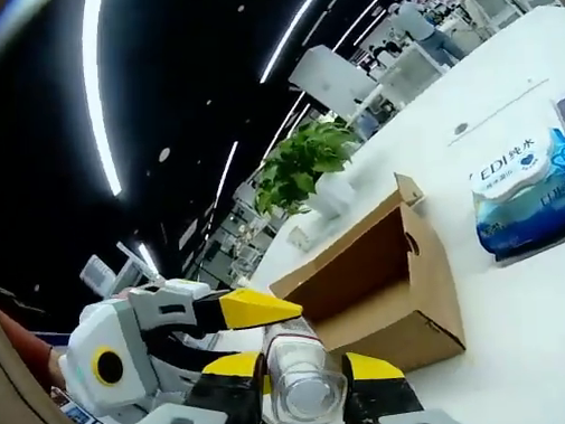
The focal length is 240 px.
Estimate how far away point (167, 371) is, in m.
0.144
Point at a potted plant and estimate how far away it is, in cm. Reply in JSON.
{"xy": [298, 176], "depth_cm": 63.0}
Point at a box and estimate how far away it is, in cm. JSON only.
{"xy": [375, 295], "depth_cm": 34.5}
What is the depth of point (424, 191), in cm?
39.1
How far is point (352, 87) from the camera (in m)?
4.275
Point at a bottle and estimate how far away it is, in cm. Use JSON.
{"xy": [308, 383], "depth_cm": 8.2}
